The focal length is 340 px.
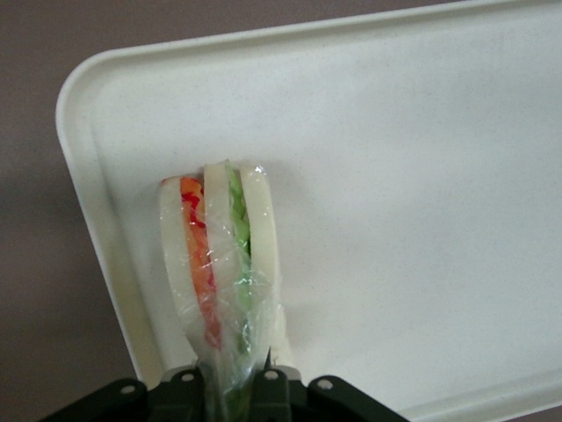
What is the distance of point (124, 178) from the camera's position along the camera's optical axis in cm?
17.7

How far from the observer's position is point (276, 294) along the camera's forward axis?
0.445ft

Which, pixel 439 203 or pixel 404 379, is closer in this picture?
pixel 439 203

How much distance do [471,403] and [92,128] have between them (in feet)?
0.986

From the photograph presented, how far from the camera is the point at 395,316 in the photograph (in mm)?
218

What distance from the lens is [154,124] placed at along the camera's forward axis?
0.173m

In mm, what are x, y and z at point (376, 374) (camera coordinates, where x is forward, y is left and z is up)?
(226, -62, -106)

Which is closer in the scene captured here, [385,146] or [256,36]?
[256,36]

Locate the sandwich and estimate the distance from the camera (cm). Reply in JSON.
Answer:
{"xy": [224, 265], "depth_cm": 13.3}

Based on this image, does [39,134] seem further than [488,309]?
No

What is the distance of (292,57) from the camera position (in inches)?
6.91

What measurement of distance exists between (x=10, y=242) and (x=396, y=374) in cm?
24.4

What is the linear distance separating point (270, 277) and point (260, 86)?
100 millimetres

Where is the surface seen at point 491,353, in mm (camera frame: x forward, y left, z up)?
(237, -146, -97)

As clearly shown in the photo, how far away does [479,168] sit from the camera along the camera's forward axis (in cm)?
20.4

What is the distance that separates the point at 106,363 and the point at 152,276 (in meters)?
0.062

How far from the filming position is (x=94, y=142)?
171mm

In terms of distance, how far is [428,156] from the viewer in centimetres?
19.8
